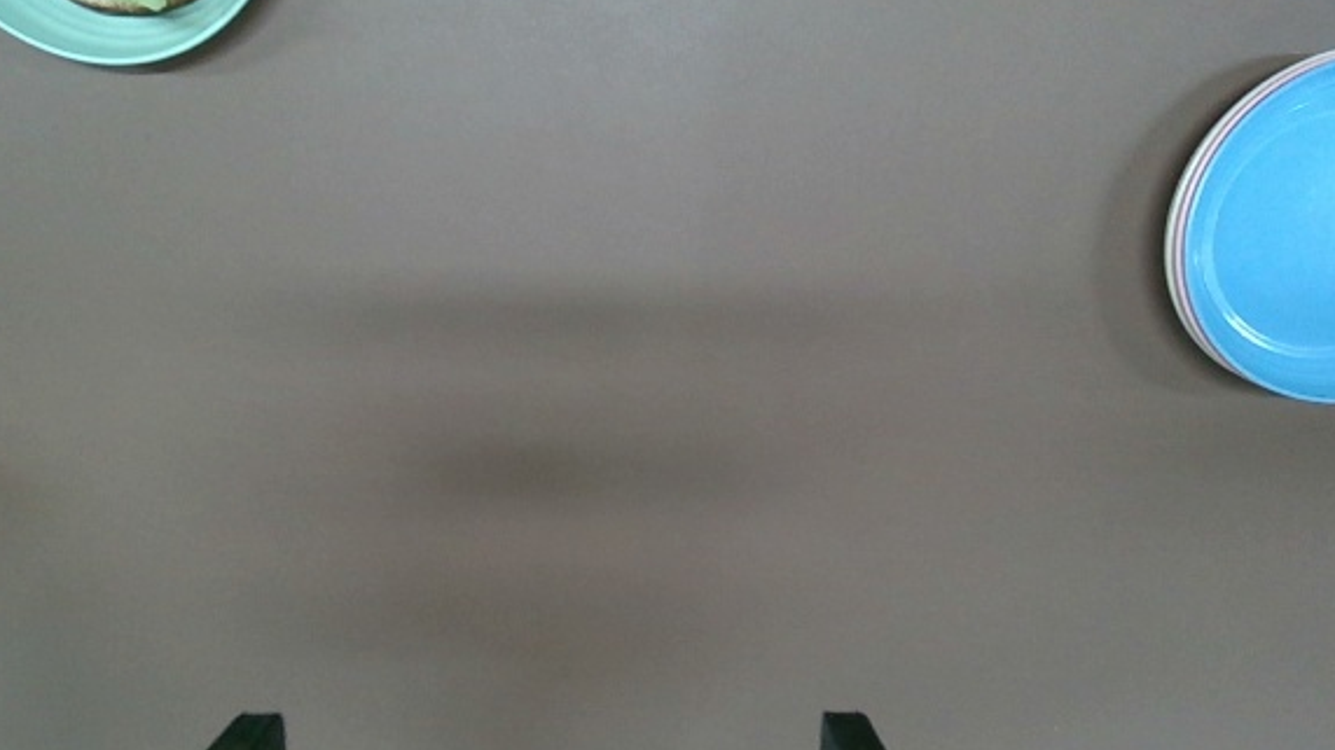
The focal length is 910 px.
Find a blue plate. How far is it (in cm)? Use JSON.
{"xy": [1273, 230], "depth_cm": 53.3}
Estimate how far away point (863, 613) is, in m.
0.611
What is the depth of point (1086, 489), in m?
0.589
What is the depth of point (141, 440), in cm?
57.0
